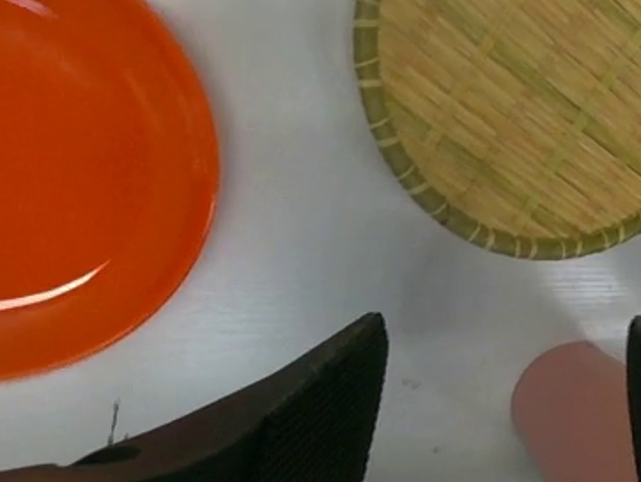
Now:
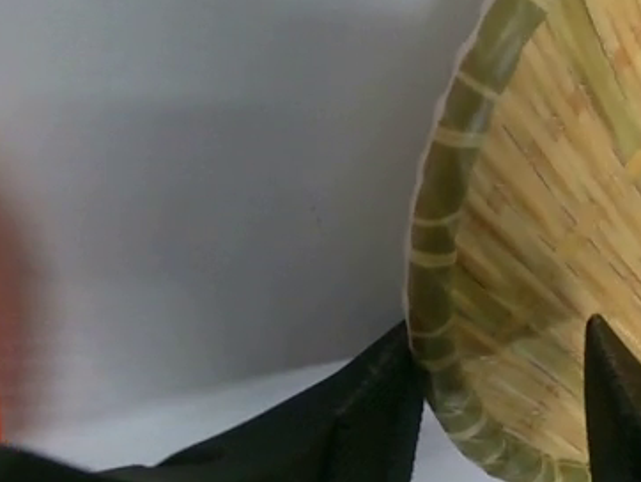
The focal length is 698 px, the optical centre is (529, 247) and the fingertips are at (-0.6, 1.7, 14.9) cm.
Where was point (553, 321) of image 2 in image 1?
[465, 135]
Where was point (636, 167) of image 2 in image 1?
[486, 46]
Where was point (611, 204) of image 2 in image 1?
[478, 70]
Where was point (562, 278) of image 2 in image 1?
[460, 112]
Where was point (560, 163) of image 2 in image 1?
[433, 44]
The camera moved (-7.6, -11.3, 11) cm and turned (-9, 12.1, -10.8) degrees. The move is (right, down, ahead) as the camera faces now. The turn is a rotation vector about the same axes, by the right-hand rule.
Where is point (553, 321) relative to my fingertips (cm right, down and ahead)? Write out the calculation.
Same point in image 1: (465, 135)
Lens distortion: small
With the camera's turn undone = (465, 135) rotated by (9, -12.1, 10.8) degrees = (341, -14)
Parallax in y = -14 − 321 = -335 px
Pixels from centre = -14 − 247 = -261 px
Depth = (focal length × move down − pixels from centre × move ahead) / parallax = (698 × (-11.3) − (-261) × 11) / (-335) = (-7887.4 − (-2871)) / (-335) = -5016.4 / (-335) = 15.0 cm
Right of the camera = (x − centre x) × depth / focal length = (553 − 529) × 15.0 / 698 = 0.5 cm
Down from the camera = (y − centre y) × depth / focal length = (321 − 247) × 15.0 / 698 = 1.6 cm
From the fingertips = (right, down, depth) − fingertips = (0.5, 1.6, 15.0) − (-0.6, 1.7, 14.9) = (1.1, -0.1, 0.1) cm
Would closing now pinch that exact spot? yes
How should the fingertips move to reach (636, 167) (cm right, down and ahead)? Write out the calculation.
Same point in image 1: (486, 46)
Lens distortion: small
With the camera's turn undone = (486, 46) rotated by (9, -12.1, 10.8) degrees = (381, -108)
Parallax in y = -108 − 167 = -275 px
Pixels from centre = -108 − 247 = -355 px
Depth = (focal length × move down − pixels from centre × move ahead) / parallax = (698 × (-11.3) − (-355) × 11) / (-275) = (-7887.4 − (-3905)) / (-275) = -3982.4 / (-275) = 14.5 cm
Right of the camera = (x − centre x) × depth / focal length = (636 − 529) × 14.5 / 698 = 2.2 cm
Down from the camera = (y − centre y) × depth / focal length = (167 − 247) × 14.5 / 698 = -1.7 cm
From the fingertips = (right, down, depth) − fingertips = (2.2, -1.7, 14.5) − (-0.6, 1.7, 14.9) = (2.8, -3.4, -0.4) cm
Would closing now pinch that exact spot? no
